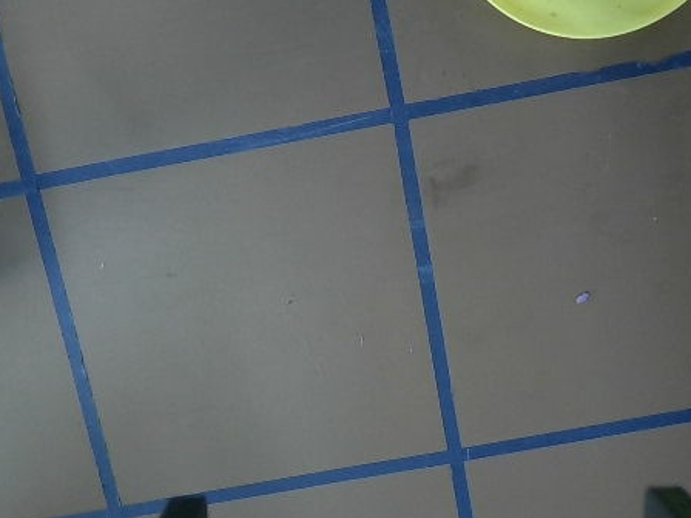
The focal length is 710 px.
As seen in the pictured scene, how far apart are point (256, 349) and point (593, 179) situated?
0.251m

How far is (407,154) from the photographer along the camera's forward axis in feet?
1.506

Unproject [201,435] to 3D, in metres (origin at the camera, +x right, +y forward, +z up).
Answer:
(-0.100, 0.505, -0.123)

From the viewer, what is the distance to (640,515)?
508mm

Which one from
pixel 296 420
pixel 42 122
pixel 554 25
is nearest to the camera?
pixel 554 25

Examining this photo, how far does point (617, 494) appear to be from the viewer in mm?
505

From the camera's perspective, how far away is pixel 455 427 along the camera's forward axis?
1.635 feet

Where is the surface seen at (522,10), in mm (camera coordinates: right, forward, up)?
(108, 428, 152)

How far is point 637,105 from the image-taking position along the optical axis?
448 mm

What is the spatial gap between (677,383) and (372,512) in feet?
0.762

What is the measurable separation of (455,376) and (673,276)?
161 mm

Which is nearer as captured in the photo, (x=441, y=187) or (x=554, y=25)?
(x=554, y=25)

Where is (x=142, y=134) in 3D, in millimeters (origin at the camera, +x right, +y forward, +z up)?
(-130, 461, 80)

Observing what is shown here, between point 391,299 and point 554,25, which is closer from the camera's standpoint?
point 554,25

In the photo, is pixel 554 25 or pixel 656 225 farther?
pixel 656 225

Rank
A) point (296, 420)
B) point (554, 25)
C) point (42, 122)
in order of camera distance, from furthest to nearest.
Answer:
1. point (296, 420)
2. point (42, 122)
3. point (554, 25)

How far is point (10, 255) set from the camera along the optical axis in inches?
18.94

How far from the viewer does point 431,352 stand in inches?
19.17

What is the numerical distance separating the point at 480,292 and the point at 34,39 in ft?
1.078

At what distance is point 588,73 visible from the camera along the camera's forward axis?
44.4 centimetres

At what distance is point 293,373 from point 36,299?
7.08 inches

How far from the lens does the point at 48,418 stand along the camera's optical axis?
19.90 inches

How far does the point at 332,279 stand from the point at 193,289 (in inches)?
3.67
